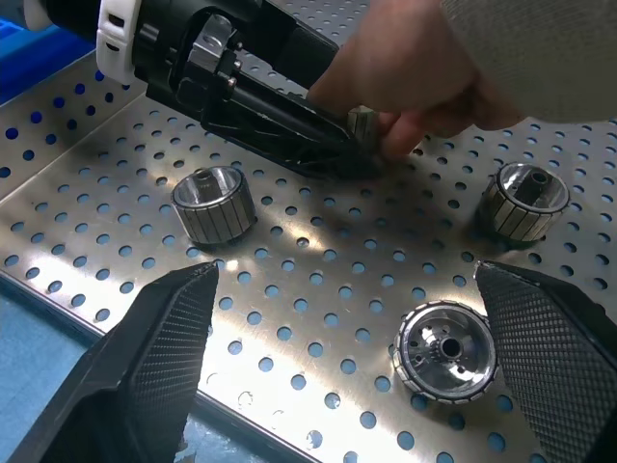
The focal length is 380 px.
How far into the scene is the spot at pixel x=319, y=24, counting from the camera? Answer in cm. 35 centimetres.
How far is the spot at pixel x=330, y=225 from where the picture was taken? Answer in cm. 20 centimetres.
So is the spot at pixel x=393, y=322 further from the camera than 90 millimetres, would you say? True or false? True.
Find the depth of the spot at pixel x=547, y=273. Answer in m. 0.19 metres.
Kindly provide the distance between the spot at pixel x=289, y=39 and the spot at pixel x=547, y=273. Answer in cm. 18 centimetres.
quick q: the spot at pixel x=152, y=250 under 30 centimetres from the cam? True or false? True.
